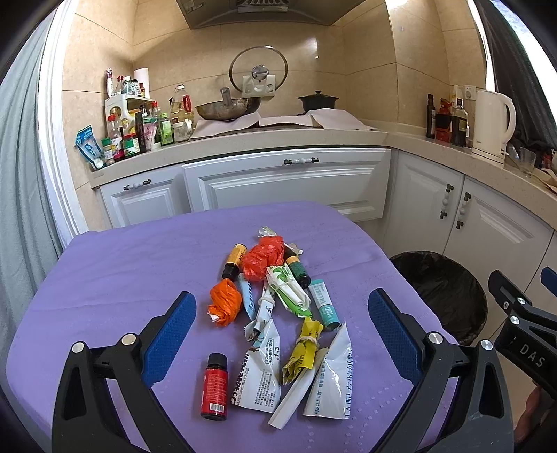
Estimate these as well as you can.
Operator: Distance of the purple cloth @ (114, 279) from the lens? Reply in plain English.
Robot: It's roughly 300 millimetres from the lens.
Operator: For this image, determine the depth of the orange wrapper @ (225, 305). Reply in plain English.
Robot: Depth: 227 millimetres.
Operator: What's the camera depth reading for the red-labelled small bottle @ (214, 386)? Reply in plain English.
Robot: That's 151 millimetres.
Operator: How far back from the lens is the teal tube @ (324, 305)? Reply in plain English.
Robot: Maybe 241 millimetres.
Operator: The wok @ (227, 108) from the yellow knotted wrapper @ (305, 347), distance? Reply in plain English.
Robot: My estimate is 869 millimetres.
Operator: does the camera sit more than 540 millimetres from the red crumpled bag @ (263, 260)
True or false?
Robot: false
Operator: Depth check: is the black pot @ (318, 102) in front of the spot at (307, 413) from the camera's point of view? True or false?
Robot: false
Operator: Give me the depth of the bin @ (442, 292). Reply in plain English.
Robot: Its depth is about 404 millimetres.
